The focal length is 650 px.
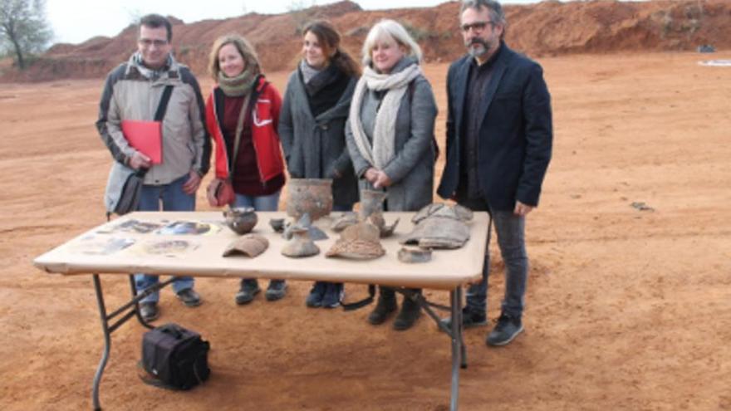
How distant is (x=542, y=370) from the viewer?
12.7ft

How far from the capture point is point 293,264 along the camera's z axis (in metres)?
3.10

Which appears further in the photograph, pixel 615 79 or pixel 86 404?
pixel 615 79

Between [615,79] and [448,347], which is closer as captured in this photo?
[448,347]

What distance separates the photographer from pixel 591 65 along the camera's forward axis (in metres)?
17.4

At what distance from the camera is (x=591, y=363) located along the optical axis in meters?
3.93

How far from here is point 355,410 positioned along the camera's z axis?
3.58 metres

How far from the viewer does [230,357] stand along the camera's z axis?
4.29 metres

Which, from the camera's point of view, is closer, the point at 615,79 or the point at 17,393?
the point at 17,393

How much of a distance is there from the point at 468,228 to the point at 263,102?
1.86 meters

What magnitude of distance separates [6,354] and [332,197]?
254 centimetres

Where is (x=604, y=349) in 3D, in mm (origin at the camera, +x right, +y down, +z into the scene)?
(1506, 911, 4074)

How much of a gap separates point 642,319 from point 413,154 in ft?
6.57

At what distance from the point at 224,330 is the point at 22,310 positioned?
181cm

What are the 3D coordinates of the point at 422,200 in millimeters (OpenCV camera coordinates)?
(361, -32, 4094)

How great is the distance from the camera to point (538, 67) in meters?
3.60

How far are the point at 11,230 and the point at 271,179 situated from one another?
4.36 metres

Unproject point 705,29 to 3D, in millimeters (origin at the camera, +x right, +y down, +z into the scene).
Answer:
(10472, -5422, 19891)

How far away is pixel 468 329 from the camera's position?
4.43m

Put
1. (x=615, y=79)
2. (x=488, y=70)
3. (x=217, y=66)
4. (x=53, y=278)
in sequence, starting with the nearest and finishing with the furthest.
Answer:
(x=488, y=70) < (x=217, y=66) < (x=53, y=278) < (x=615, y=79)

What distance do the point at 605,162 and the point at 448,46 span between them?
16867mm

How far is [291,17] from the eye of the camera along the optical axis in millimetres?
35500

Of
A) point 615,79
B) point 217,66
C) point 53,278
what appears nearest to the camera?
point 217,66
